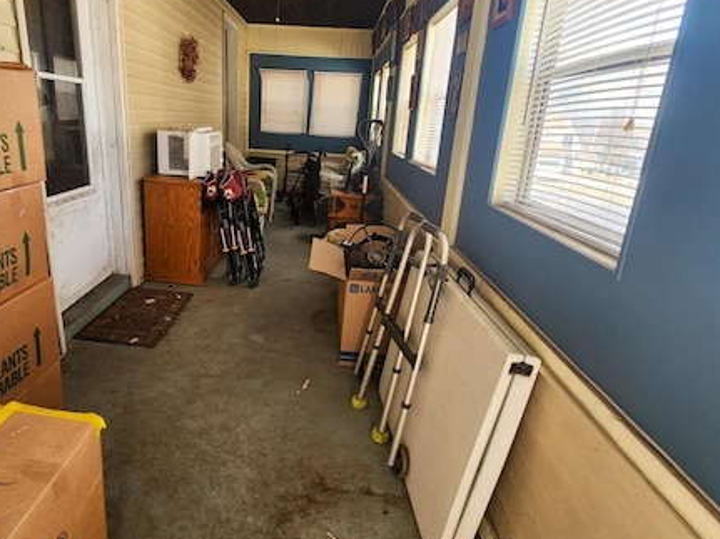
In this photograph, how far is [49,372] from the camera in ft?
5.50

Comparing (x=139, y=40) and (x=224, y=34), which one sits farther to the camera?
(x=224, y=34)

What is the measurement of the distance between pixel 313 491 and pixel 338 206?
143 inches

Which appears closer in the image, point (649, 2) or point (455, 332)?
point (649, 2)

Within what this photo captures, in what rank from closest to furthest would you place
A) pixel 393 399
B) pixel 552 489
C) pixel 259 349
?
1. pixel 552 489
2. pixel 393 399
3. pixel 259 349

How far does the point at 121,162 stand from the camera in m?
3.00

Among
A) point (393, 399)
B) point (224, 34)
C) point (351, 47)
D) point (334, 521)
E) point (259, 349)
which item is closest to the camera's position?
point (334, 521)

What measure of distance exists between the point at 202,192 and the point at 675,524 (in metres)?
3.29

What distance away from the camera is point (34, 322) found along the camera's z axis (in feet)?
5.06

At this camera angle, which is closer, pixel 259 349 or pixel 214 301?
pixel 259 349

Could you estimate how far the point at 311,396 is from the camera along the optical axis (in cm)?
233

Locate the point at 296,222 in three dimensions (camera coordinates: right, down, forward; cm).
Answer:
(-101, -72, 619)

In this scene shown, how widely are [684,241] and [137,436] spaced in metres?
2.08

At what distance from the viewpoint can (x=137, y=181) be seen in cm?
324

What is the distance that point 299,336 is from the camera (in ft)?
9.60

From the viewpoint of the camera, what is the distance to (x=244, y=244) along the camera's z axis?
11.7ft

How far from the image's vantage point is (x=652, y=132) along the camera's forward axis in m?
1.05

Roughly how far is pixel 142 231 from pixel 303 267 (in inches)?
62.8

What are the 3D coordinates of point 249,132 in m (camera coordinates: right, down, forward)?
(-2.13, -2.60, 7.50)

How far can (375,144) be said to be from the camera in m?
5.40

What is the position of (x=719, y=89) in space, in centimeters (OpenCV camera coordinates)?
(67, -35, 88)

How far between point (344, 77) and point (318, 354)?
20.2 feet

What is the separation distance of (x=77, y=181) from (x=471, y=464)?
3000 mm
